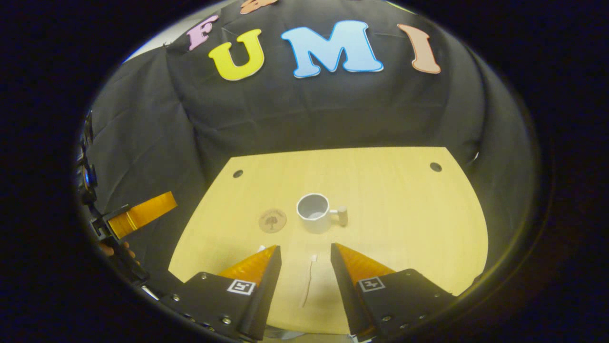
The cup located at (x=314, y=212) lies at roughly 411 mm from the camera.
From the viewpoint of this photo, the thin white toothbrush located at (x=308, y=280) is 283 mm away.
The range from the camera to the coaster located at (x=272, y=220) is 444 mm.
